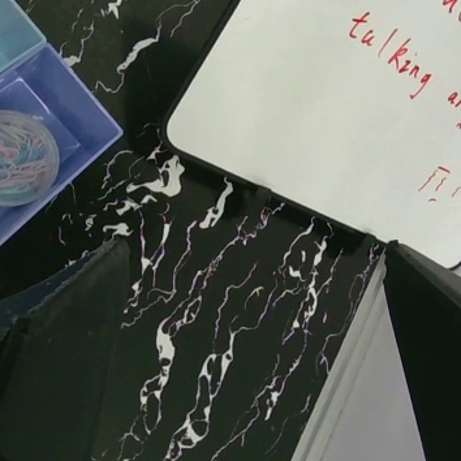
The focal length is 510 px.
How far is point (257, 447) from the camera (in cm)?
46.2
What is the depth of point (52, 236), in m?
0.38
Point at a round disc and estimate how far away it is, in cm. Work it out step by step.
Position in the image: (4, 156)
Opposite edges: (6, 110), (6, 206)
Span in pixels = 206 - 110 = 96 px
Actual span: about 6.1 cm
Distance from the camera = focal length * actual span / span in pixels = 510 * 6.1 / 96 = 32.4 cm
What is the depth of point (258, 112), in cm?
42.5
